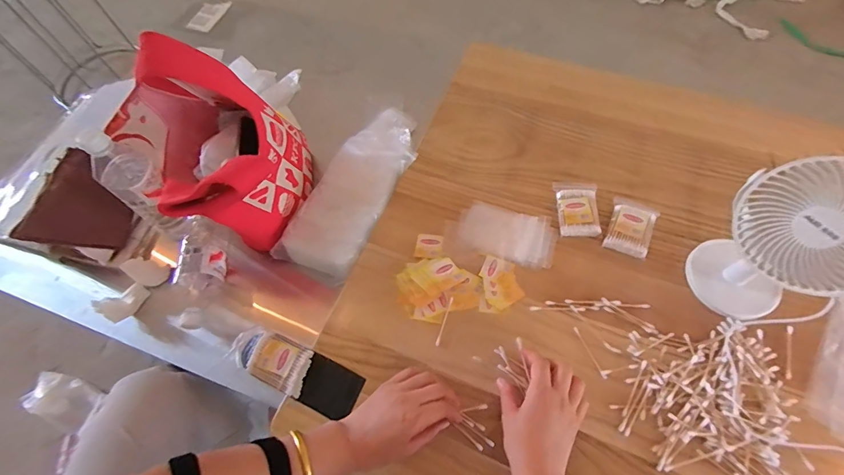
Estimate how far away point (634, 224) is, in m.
0.596
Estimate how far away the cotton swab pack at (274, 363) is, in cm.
55.1
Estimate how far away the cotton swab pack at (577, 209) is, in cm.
62.9
